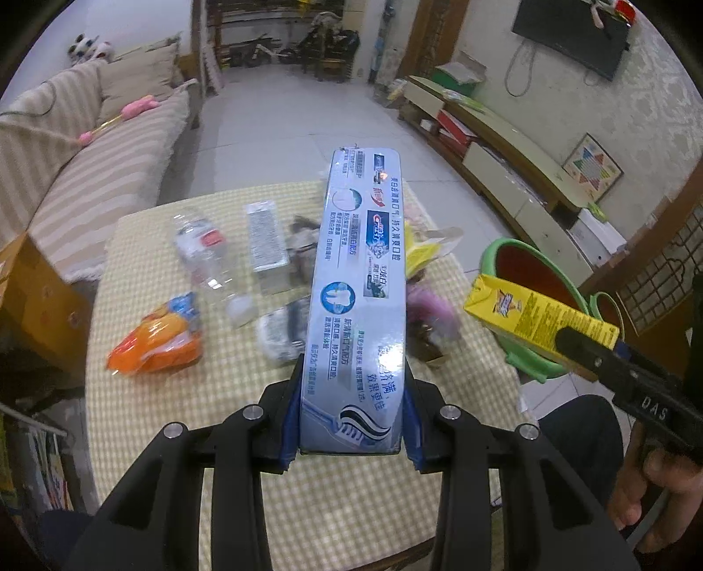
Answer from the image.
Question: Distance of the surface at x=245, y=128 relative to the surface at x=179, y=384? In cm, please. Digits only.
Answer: 174.4

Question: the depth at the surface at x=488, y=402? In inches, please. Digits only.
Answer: 10.7

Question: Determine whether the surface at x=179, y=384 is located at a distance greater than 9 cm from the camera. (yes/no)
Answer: Yes

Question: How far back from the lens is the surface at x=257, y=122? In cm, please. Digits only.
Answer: 146.9

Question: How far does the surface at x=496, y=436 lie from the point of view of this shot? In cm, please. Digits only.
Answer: 6.7

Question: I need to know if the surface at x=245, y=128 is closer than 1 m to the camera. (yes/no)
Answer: No

